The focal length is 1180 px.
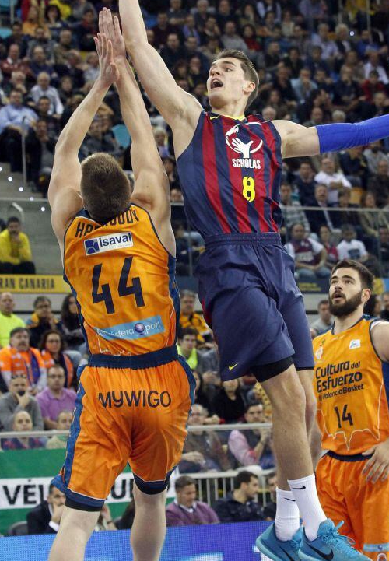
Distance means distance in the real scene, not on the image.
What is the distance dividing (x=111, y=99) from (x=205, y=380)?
629cm

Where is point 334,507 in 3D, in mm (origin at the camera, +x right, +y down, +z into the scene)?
(947, 1532, 7957)

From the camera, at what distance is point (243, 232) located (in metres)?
6.53

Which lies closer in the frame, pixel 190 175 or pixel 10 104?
pixel 190 175

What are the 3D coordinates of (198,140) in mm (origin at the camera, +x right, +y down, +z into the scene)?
(24, -791, 6677)

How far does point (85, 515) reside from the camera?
6.33 m

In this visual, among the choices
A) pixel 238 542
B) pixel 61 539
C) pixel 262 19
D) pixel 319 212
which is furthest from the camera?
pixel 262 19

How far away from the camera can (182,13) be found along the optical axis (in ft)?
71.0

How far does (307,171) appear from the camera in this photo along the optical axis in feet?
60.7

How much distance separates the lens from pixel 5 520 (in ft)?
37.9

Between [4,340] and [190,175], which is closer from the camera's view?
[190,175]

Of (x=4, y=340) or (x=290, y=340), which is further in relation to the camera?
(x=4, y=340)

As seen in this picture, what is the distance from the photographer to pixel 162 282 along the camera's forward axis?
667 centimetres

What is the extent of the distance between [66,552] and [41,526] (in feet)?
18.3

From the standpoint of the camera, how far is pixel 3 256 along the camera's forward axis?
1477 centimetres

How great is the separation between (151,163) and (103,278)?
2.35 feet

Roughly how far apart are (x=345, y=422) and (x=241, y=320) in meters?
2.11

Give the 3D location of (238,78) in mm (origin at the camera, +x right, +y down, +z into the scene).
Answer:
(256, -1178, 6884)

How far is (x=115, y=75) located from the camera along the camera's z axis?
6.81 metres

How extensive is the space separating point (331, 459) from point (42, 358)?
604 centimetres

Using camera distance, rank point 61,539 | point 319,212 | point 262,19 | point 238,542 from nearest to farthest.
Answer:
point 61,539 < point 238,542 < point 319,212 < point 262,19

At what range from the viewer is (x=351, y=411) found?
8063 mm

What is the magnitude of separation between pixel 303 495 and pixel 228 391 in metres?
7.19
